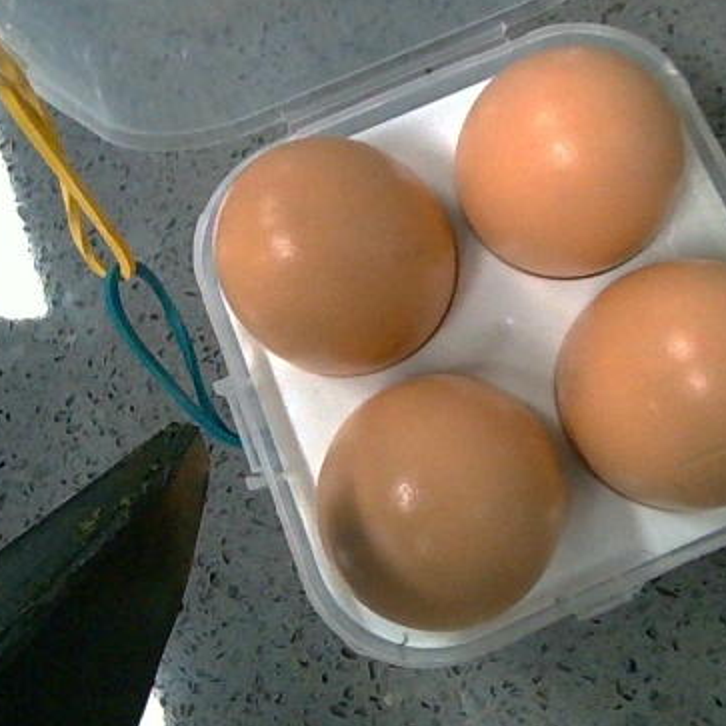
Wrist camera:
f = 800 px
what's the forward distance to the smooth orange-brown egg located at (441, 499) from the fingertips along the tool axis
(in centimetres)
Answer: 0.9 centimetres
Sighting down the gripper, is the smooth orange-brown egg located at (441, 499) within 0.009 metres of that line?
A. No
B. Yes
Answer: A
